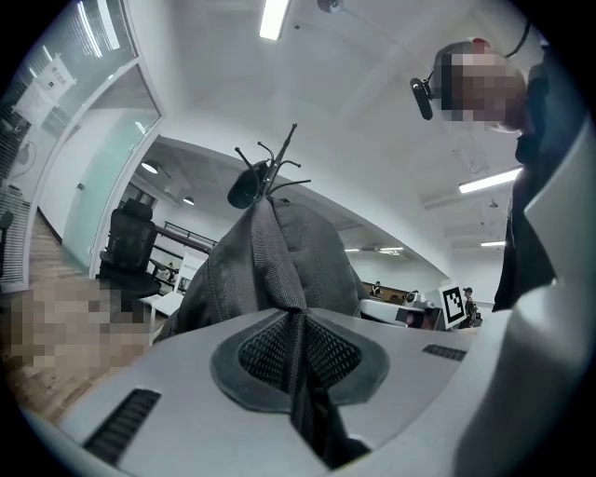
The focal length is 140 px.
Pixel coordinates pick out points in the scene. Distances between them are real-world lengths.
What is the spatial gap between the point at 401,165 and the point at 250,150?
9.460 feet

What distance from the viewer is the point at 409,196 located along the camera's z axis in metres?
2.818

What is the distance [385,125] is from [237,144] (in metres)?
2.375

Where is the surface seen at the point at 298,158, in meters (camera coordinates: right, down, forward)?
(0.049, -1.178, 1.921)

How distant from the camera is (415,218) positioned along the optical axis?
2859 mm

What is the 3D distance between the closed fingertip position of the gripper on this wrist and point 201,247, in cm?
179.5

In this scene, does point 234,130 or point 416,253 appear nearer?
point 234,130

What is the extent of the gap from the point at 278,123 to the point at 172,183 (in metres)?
4.204

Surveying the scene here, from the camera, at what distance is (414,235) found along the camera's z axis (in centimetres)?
278.6

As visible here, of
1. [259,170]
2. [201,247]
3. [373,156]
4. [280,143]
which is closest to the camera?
[259,170]

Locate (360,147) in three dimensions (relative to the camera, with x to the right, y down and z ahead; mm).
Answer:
(1280, -1773, 2327)

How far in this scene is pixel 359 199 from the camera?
2.231 meters

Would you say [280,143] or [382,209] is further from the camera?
[382,209]

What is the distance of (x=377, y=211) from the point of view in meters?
2.367

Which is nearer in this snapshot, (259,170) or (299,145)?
(259,170)

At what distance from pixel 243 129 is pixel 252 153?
486 millimetres

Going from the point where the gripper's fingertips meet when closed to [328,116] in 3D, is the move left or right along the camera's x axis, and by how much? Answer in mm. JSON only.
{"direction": "right", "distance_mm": 565}

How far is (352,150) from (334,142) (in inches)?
16.07

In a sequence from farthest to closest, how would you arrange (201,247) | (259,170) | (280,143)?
1. (280,143)
2. (201,247)
3. (259,170)

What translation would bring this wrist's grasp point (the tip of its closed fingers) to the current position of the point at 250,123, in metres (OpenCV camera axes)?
(-0.681, -1.813, 1.641)

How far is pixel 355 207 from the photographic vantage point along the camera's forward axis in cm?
215.9

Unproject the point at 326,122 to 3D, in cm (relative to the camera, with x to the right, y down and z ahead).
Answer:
(55.6, -206.7, 206.5)

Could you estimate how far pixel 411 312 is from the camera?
0.173 metres

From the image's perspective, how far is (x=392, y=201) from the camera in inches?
101.28

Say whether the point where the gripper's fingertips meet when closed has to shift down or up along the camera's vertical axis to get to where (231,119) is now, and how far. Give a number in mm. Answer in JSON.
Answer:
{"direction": "up", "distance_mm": 1857}

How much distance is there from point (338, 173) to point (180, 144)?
2433 mm

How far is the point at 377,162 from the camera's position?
8.200 ft
